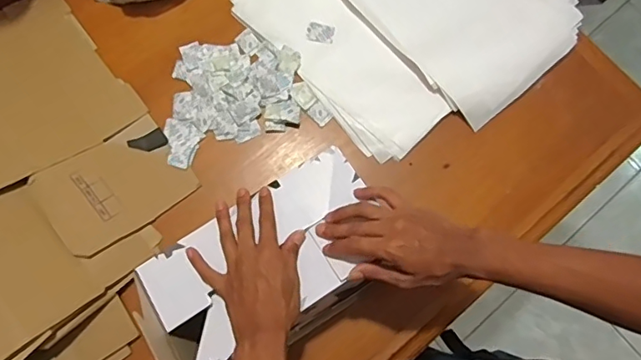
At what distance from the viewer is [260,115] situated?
29.62 inches

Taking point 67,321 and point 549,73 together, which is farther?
point 549,73

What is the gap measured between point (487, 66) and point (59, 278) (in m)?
0.645

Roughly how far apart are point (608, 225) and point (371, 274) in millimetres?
1258

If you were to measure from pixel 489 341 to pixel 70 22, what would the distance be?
1.281 m

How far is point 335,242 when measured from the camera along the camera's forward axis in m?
0.573

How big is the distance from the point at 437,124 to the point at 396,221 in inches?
10.27

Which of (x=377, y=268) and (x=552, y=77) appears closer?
(x=377, y=268)

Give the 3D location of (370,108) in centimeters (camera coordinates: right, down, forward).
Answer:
(7.3, -10.6, 75.7)

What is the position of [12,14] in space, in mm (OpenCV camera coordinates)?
(-464, -249, 775)

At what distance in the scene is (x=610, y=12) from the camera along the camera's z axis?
5.527ft

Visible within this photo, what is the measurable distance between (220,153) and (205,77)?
0.374 feet

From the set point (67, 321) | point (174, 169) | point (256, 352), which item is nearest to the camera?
point (256, 352)

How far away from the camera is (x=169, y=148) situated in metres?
0.744

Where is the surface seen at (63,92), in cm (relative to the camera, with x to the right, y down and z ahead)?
(-37.1, -12.7, 74.7)

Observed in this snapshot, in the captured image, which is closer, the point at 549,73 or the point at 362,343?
the point at 362,343

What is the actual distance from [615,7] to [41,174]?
5.763 feet

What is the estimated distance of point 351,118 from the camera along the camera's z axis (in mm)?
755

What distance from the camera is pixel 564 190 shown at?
75.2 centimetres

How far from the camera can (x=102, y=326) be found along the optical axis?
69.7 cm

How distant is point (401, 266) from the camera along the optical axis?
1.742 ft

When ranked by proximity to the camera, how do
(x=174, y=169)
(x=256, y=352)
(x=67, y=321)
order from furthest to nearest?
(x=174, y=169), (x=67, y=321), (x=256, y=352)

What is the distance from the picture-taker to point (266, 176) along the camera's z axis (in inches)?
29.44
